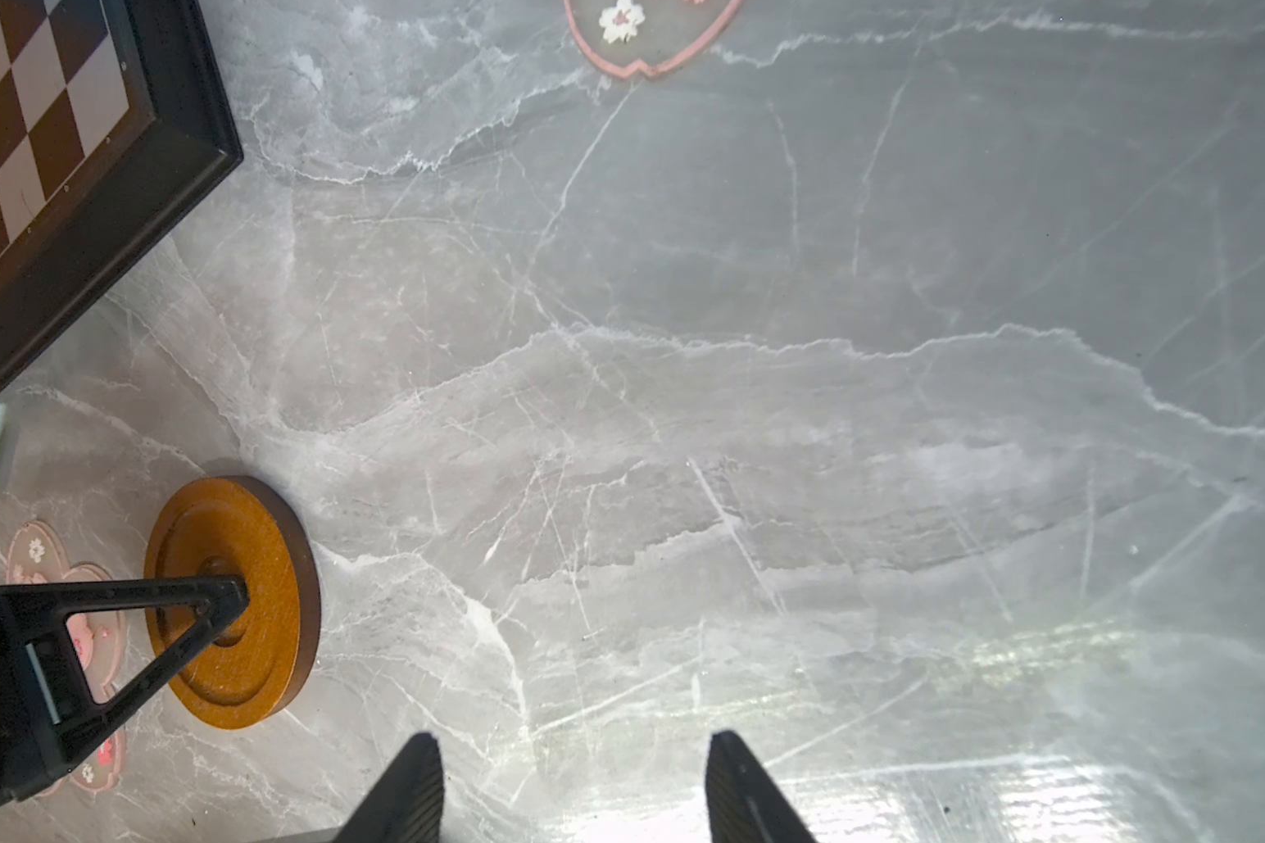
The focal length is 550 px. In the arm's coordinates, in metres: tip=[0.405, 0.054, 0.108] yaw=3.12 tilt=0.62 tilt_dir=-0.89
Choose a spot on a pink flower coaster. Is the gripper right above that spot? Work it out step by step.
Pink flower coaster: at (39, 552)
Spot straight below the gripper: (686, 607)
Error right in the picture ≈ -0.388 m
Error up in the picture ≈ -0.012 m (measured parallel to the ground, though from here the point appears above the landing spot)
Picture right, in the arm's axes = (cos(yaw), sin(yaw)) = (cos(3.12), sin(3.12)) = (-1.000, 0.022)
Picture up, in the arm's axes = (-sin(yaw), cos(yaw)) = (-0.022, -1.000)
Move = error right · picture right + error up · picture up = -0.388 · (-1.000, 0.022) + (-0.012) · (-0.022, -1.000) = (0.388, 0.003) m
Target = tip + move = (0.405, 0.054) + (0.388, 0.003) = (0.793, 0.057) m
Length of the move = √(0.388² + 0.003²) = 0.388 m
Lined up (within 0.02 m)? 0.388 ≥ 0.02, so no
